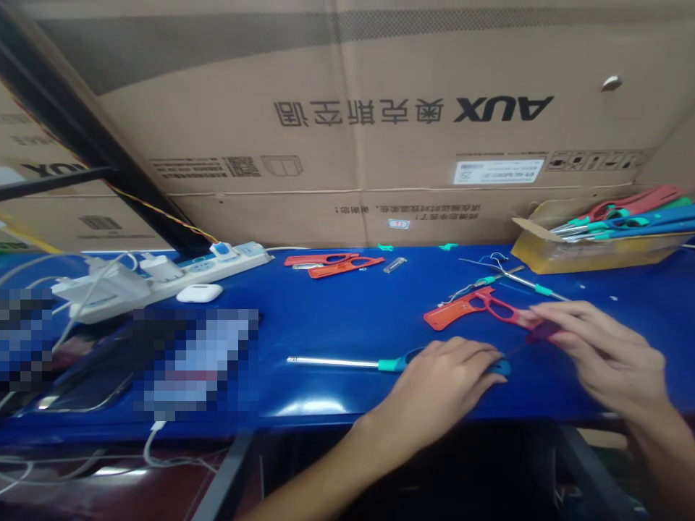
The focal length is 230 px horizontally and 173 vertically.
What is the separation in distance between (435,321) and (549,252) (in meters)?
0.268

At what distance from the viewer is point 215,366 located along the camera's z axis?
0.345 meters

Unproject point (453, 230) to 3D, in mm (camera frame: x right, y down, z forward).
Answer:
(231, -87, 469)

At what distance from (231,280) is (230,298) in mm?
58

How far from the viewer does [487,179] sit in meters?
0.366

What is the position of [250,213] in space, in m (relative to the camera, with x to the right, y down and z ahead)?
(-0.184, -0.123, 0.514)

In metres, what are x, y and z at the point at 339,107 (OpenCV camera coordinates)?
(-0.007, -0.281, 0.332)

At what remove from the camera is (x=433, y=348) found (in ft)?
0.832

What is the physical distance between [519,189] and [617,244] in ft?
0.675

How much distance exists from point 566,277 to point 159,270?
737 millimetres

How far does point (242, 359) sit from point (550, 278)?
21.32 inches

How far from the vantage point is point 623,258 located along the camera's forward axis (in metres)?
0.326

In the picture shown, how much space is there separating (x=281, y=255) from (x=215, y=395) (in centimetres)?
32.4

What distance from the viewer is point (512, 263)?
1.355ft

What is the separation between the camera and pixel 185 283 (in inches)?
18.45

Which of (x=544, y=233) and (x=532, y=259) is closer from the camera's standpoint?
(x=544, y=233)

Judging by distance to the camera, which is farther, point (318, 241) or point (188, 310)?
point (318, 241)

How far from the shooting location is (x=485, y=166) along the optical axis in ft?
1.153

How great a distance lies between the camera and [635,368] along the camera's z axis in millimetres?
135

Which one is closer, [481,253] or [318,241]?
[481,253]

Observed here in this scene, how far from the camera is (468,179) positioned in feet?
1.228
